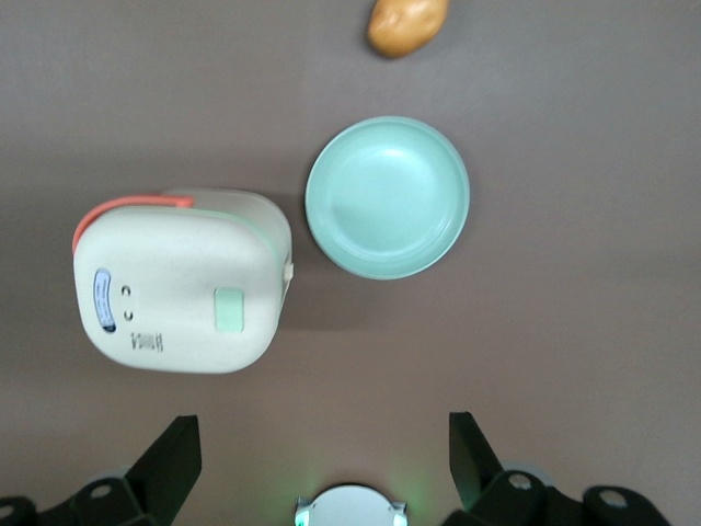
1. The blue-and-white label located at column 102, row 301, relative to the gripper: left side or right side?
left
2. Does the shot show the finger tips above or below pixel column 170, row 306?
below
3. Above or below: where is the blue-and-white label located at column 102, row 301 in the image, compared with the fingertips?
above
